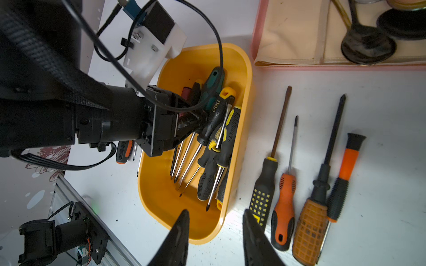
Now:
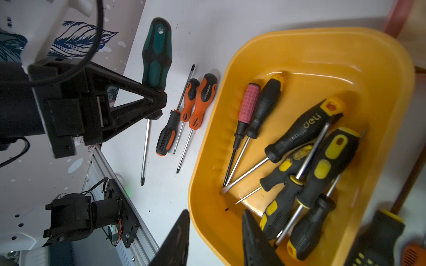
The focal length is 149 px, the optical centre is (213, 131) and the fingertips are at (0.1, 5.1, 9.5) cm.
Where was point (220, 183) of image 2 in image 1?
[169, 171]
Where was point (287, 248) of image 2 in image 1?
[217, 205]
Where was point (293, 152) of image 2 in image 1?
[215, 134]
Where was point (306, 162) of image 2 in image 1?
[220, 135]
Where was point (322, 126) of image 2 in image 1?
[224, 108]
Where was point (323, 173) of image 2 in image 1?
[226, 138]
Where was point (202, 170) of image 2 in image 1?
[150, 162]
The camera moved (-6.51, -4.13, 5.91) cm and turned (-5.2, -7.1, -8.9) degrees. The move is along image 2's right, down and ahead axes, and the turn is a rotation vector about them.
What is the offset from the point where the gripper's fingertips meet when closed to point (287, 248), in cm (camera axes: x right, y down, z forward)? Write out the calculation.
Same point in image 1: (217, 205)
Lens distortion: small
Without the rotation = (217, 205) rotated by (5.2, 7.1, 8.9) degrees = (225, 190)
Parallax in x = 225 - 287 = -62 px
Pixels from centre = 225 - 213 = 12 px
Depth = (focal length * move right - pixels from centre * move ahead) / parallax = (149 * (-6.51) - 12 * 5.91) / (-62) = (-969.99 - 70.92) / (-62) = -1040.91 / (-62) = 16.8 cm
Right of the camera ~ 8.4 cm
Down from the camera ~ 12.3 cm
From the fingertips = (right, down, depth) - fingertips = (8.4, 12.3, 16.8) - (0.1, 5.1, 9.5) = (8.3, 7.2, 7.3) cm
Between the fingers? no
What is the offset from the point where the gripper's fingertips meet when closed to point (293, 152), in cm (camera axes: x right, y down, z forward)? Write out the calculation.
Same point in image 1: (215, 134)
Lens distortion: small
Without the rotation = (215, 134) rotated by (5.2, 7.1, 8.9) degrees = (234, 122)
Parallax in x = 234 - 293 = -59 px
Pixels from centre = 234 - 213 = 21 px
Depth = (focal length * move right - pixels from centre * move ahead) / parallax = (149 * (-6.51) - 21 * 5.91) / (-59) = (-969.99 - 124.11) / (-59) = -1094.1 / (-59) = 18.5 cm
Right of the camera ~ 10.0 cm
Down from the camera ~ 2.4 cm
From the fingertips = (right, down, depth) - fingertips = (10.0, 2.4, 18.5) - (0.1, 5.1, 9.5) = (9.9, -2.7, 9.0) cm
Between the fingers? no
